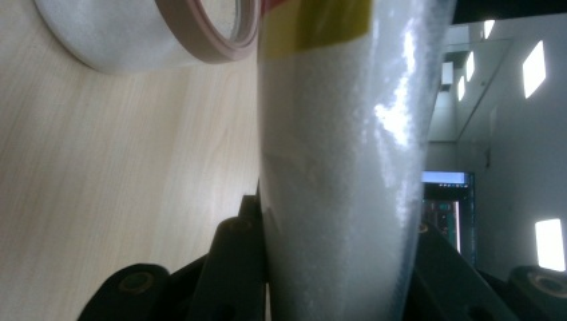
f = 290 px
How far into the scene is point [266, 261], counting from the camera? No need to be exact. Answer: 7 centimetres
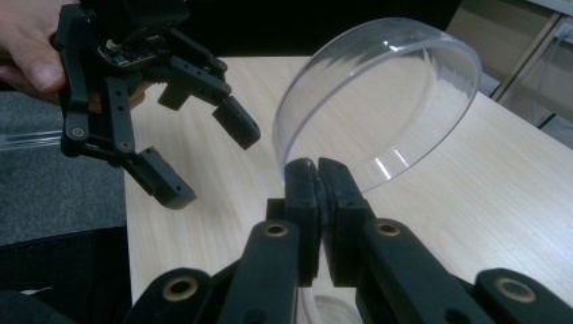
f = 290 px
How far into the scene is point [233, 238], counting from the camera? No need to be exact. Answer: 24 centimetres
